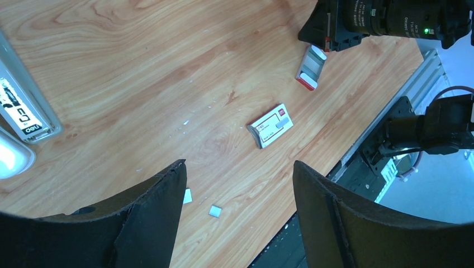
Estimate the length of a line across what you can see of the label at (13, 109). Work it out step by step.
True size ~ 1.4 cm
Edge pixels: (8, 113), (22, 102)
Size in the image = sqrt((22 - 8)**2 + (113 - 102)**2) = 18 px
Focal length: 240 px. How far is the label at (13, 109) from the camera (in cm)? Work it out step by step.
Depth = focal length * true size / size in the image = 240 * 1.4 / 18 = 18.7 cm
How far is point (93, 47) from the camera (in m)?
0.263
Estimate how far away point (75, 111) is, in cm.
25.2
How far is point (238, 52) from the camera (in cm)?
34.8
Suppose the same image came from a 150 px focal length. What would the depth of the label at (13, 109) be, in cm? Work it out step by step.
Depth = focal length * true size / size in the image = 150 * 1.4 / 18 = 11.7 cm
